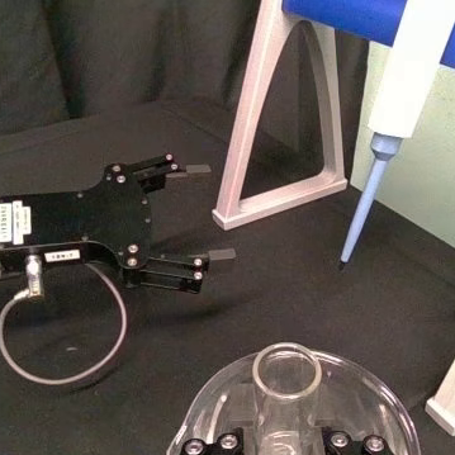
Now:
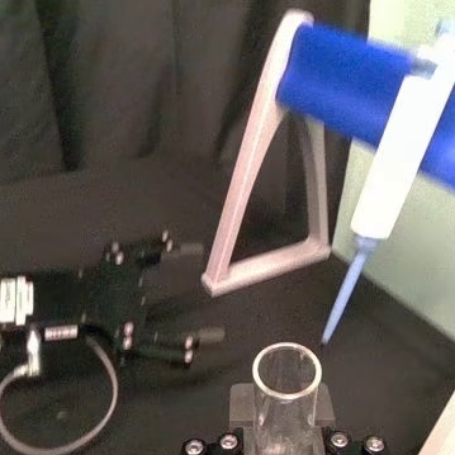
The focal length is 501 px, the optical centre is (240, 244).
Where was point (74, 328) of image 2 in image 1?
[75, 251]
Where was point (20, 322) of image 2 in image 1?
[18, 242]
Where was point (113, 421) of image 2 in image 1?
[124, 353]
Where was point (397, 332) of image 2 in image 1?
[420, 260]
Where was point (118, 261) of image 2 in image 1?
[120, 182]
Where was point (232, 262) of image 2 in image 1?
[244, 197]
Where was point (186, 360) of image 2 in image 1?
[196, 279]
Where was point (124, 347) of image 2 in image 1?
[129, 266]
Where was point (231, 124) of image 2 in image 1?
[238, 63]
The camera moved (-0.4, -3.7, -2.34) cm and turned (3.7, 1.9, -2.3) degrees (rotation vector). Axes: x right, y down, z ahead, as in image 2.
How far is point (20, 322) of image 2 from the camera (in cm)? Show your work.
In image 1: (18, 242)
Lens distortion: small
With the camera's turn undone = (18, 242) rotated by (-3.7, -1.9, 2.3) degrees = (-3, 265)
Parallax in y = 265 − 322 = -57 px
Pixels from centre = 265 − 244 = 21 px
Depth = (focal length × move down − pixels from centre × move ahead) / parallax = (501 × (-3.7) − 21 × (-2.34)) / (-57) = (-1853.7 − (-49.14)) / (-57) = -1804.56 / (-57) = 31.7 cm
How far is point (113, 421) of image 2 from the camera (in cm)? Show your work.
In image 1: (124, 353)
Lens distortion: small
With the camera's turn undone = (124, 353) rotated by (-3.7, -1.9, 2.3) degrees = (99, 383)
Parallax in y = 383 − 421 = -38 px
Pixels from centre = 383 − 244 = 139 px
Depth = (focal length × move down − pixels from centre × move ahead) / parallax = (501 × (-3.7) − 139 × (-2.34)) / (-38) = (-1853.7 − (-325.26)) / (-38) = -1528.44 / (-38) = 40.2 cm
